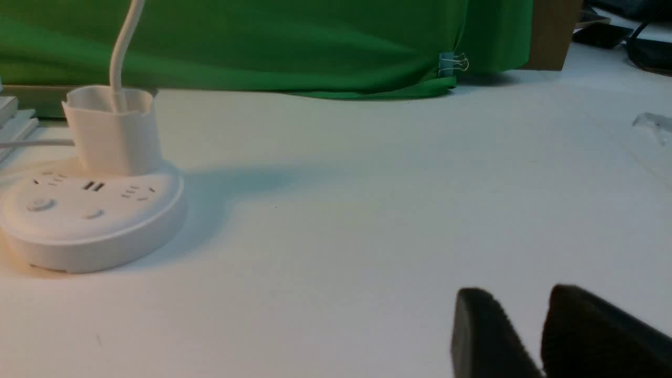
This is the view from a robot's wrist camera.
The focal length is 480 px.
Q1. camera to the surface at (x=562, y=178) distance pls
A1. ~480 millimeters

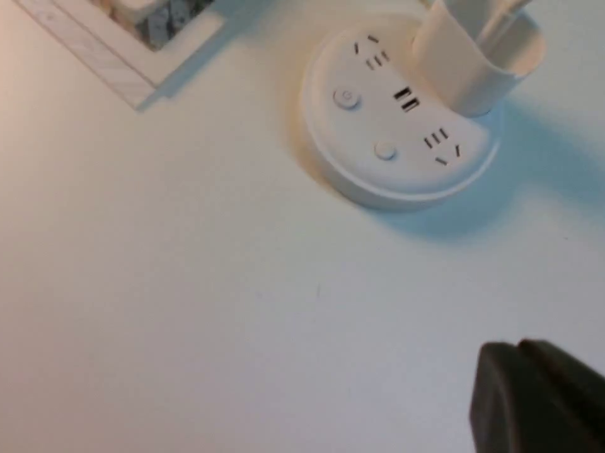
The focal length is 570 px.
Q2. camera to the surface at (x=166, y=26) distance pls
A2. ~379 millimeters

